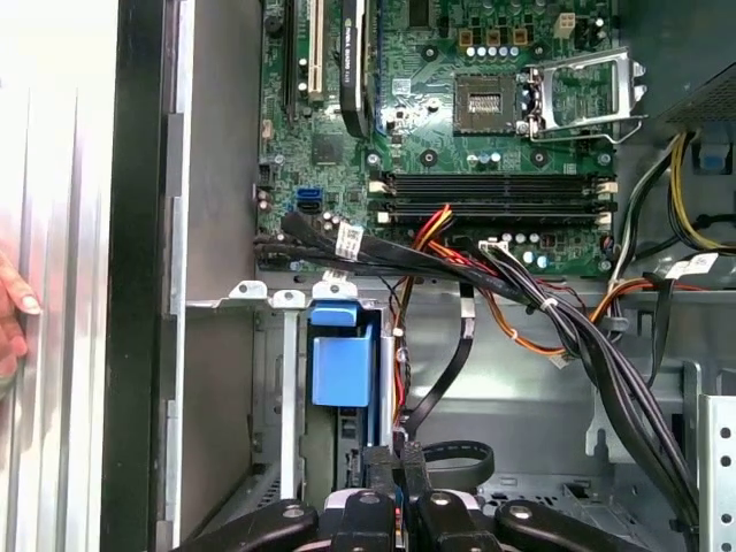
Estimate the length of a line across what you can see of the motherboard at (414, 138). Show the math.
Actual size ≈ 23.4 cm
Opposite edges: (260, 138), (604, 138)
Size in pixels = 604 − 260 = 344 px
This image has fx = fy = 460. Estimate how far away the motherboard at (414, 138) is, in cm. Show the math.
Depth = focal length × actual size ÷ size in pixels = 460 × 23.4 ÷ 344 = 31.3 cm
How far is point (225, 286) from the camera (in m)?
0.27
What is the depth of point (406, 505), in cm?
11.9
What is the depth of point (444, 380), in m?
0.28
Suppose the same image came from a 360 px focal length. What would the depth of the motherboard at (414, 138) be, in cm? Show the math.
Depth = focal length × actual size ÷ size in pixels = 360 × 23.4 ÷ 344 = 24.5 cm
